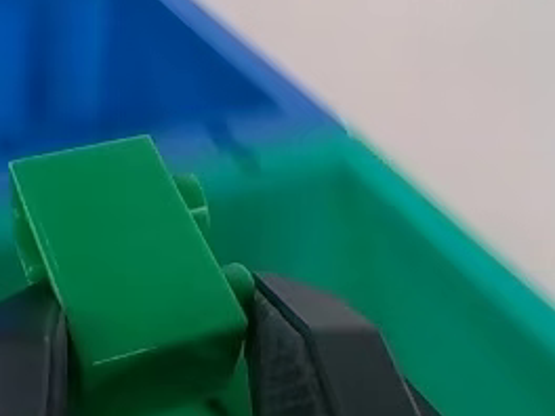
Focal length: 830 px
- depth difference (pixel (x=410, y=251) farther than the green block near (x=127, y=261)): 10 cm
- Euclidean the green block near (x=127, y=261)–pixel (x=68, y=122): 22 cm
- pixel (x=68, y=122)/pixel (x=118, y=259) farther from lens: Pixel (x=68, y=122)
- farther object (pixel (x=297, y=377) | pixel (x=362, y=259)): Pixel (x=362, y=259)
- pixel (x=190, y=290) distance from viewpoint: 9 cm
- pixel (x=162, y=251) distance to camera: 9 cm
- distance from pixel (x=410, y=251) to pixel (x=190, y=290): 11 cm
